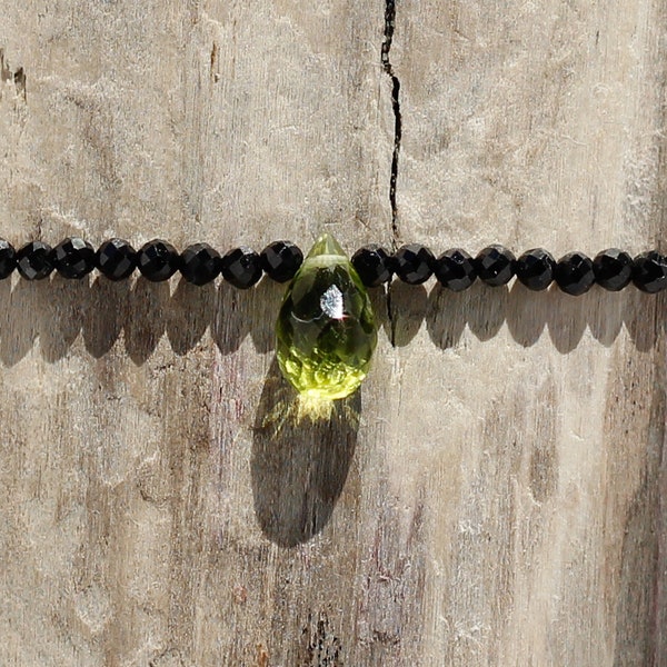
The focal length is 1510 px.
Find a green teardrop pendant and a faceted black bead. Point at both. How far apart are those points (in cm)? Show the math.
Green teardrop pendant: at (326, 325), depth ≈ 10.5 cm
Faceted black bead: at (281, 260), depth ≈ 11.1 cm
Gap across the image ≈ 0.6 cm
Depth gap = 11.1 − 10.5 = 0.6 cm
Straight-line distance = √(gap across the image² + depth gap²) = √(0.6² + 0.6²) = 0.8 cm
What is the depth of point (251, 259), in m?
0.11
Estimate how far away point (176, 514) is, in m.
0.11
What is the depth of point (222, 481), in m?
0.11
